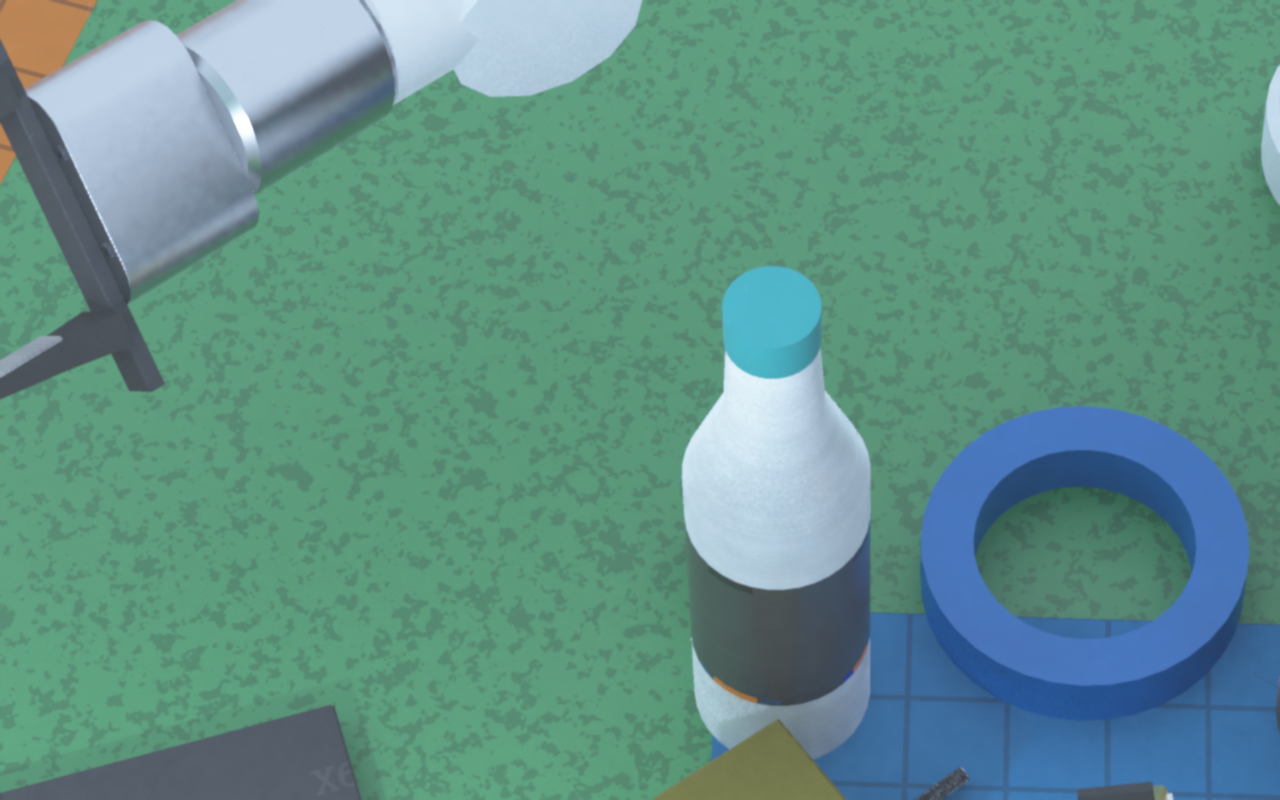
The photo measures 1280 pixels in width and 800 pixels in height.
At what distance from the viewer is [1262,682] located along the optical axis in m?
1.65

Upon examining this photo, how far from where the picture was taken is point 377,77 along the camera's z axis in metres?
1.54

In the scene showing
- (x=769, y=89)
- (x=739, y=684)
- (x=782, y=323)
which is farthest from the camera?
(x=769, y=89)

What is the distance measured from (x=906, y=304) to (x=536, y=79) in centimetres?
20.2

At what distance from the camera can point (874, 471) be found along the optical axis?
5.579ft

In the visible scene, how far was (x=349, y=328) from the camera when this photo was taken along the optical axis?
1.74m

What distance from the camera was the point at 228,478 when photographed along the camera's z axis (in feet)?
5.61

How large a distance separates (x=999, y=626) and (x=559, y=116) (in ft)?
0.93

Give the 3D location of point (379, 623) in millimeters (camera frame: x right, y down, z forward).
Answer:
(-90, 77, 1674)

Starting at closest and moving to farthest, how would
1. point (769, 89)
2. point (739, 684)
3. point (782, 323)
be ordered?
point (782, 323), point (739, 684), point (769, 89)

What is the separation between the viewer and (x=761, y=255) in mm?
1753

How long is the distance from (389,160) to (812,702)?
0.30 metres

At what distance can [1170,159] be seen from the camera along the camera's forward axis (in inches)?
69.67

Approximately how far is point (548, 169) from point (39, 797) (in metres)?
0.32

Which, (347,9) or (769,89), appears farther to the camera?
(769,89)

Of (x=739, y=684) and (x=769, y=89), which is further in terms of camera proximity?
(x=769, y=89)

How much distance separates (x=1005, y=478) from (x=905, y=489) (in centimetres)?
4.3

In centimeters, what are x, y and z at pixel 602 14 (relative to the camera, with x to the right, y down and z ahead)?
(-1.2, -12.7, 158.8)

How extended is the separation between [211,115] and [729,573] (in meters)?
0.22

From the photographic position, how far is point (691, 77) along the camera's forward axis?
70.81 inches

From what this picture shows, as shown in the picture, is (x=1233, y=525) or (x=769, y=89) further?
(x=769, y=89)

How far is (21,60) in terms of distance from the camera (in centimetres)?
283.3

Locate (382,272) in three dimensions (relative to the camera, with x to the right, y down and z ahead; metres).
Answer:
(-0.094, -0.046, 1.755)
